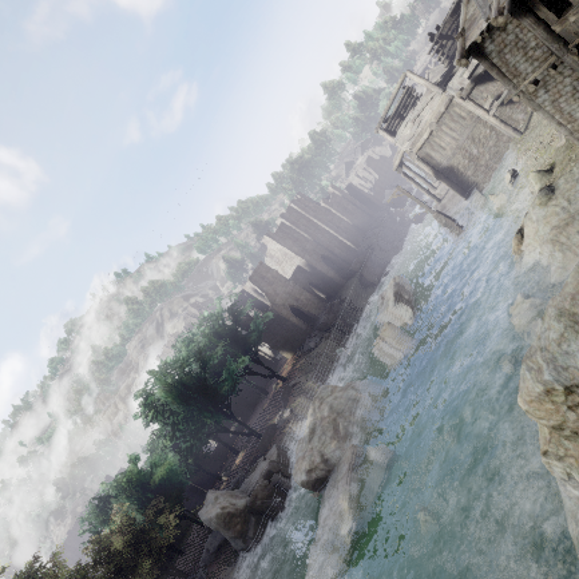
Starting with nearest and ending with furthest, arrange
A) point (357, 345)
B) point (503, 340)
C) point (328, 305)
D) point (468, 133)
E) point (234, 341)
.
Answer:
point (503, 340) < point (468, 133) < point (357, 345) < point (234, 341) < point (328, 305)

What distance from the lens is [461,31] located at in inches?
694

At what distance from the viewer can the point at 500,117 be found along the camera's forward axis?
31.1 m

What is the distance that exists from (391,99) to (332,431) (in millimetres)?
27468

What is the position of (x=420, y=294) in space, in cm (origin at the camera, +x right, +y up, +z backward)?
(938, -44, -3047)

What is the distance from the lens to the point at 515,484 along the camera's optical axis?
12.4m

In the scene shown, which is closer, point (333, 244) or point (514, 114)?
point (514, 114)

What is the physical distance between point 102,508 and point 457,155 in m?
41.8

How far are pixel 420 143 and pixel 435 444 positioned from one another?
23.6 meters

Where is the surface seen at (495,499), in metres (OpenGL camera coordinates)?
(6.32, -6.46, -12.84)

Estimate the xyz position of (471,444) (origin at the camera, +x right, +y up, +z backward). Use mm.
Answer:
(6716, -5745, -15515)

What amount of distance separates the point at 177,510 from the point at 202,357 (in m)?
12.2

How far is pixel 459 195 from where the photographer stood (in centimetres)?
3541

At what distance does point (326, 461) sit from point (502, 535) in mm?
11337

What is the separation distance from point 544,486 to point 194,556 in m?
30.0

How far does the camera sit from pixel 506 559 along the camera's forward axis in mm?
11287

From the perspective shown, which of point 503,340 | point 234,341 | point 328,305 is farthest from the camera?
point 328,305

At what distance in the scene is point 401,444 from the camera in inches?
793

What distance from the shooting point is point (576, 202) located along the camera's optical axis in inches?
630

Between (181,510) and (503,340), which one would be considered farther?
(181,510)

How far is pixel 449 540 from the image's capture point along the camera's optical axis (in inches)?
537

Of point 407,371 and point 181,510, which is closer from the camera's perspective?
point 407,371

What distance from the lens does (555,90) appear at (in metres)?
17.1
